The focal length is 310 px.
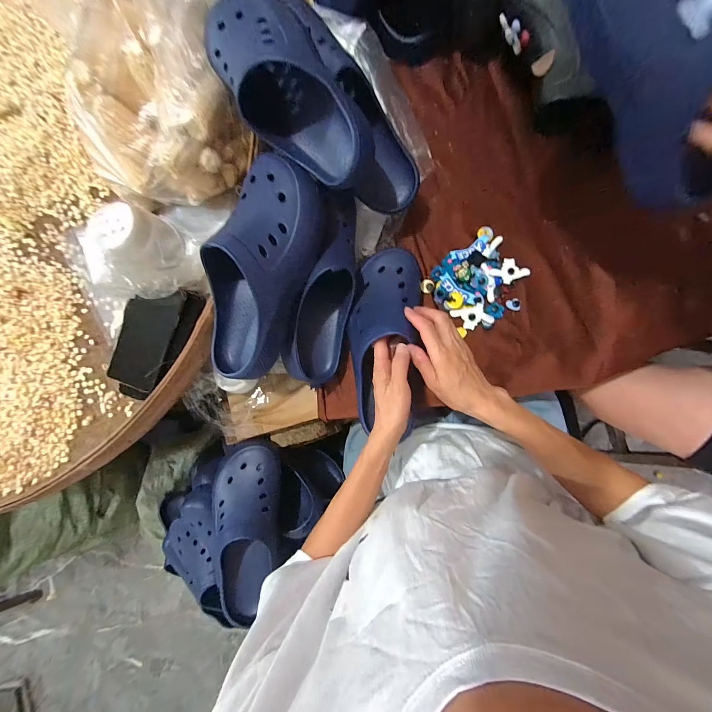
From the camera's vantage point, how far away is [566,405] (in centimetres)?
59.6

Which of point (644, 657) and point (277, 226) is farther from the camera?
point (277, 226)

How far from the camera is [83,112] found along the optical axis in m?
0.395

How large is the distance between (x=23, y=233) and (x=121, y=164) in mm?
335

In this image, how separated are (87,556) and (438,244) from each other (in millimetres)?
1941

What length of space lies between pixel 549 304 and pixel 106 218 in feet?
2.073

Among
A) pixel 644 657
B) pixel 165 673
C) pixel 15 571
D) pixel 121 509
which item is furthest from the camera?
pixel 165 673

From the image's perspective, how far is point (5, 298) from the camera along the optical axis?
0.554m

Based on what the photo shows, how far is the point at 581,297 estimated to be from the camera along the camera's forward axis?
46.5cm

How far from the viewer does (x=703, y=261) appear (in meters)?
0.441

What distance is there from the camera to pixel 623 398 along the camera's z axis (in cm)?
53.1

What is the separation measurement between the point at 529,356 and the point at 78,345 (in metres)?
0.757

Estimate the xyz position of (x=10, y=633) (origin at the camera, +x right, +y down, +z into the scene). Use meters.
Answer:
(-1.815, 1.458, 1.606)

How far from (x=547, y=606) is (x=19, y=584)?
220.0 cm

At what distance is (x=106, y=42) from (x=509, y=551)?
0.700 meters

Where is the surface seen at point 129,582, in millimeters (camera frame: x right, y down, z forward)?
(-976, 976, 1314)

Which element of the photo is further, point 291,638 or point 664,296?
point 664,296

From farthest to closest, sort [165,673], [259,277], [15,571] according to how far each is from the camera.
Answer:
[165,673] > [15,571] > [259,277]

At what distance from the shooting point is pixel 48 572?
142.8cm

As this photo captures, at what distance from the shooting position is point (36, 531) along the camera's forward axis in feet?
2.958

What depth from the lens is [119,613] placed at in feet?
4.270

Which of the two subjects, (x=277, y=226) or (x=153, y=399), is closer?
(x=277, y=226)

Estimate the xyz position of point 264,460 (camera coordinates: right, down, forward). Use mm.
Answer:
(-151, 172, 504)
